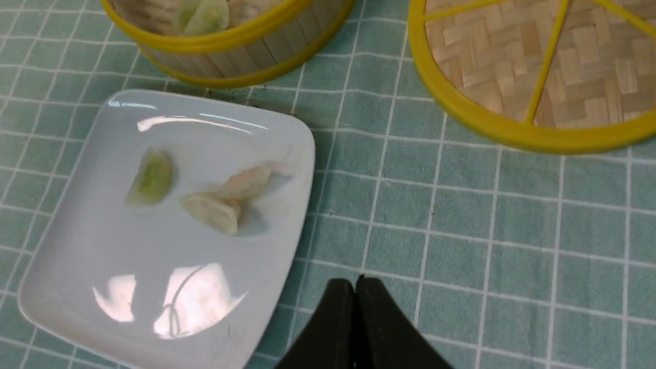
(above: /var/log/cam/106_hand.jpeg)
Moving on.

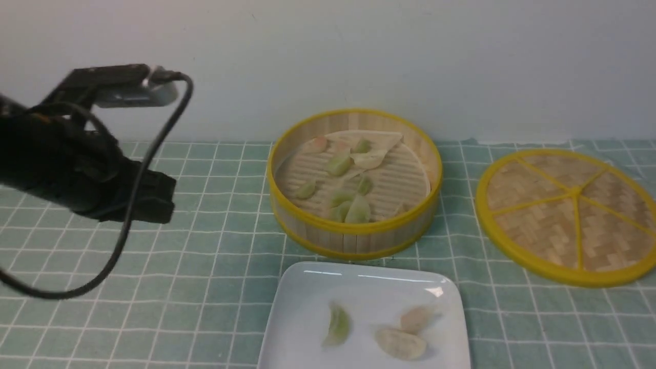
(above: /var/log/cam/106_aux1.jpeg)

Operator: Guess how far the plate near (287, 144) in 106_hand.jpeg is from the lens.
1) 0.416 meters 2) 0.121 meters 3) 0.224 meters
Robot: 1
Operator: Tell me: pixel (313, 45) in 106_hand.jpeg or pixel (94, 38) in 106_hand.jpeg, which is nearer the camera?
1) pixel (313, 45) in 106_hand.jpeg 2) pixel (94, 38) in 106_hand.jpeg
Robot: 1
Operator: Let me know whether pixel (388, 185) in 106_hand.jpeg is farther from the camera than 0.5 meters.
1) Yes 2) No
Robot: 2
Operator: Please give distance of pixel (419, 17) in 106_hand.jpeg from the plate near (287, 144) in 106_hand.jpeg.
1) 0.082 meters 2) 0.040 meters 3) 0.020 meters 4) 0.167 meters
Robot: 4
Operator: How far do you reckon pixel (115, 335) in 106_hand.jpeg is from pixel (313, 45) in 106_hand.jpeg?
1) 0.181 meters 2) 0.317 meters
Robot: 2
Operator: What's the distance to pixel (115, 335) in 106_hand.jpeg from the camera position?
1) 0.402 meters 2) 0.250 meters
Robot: 1
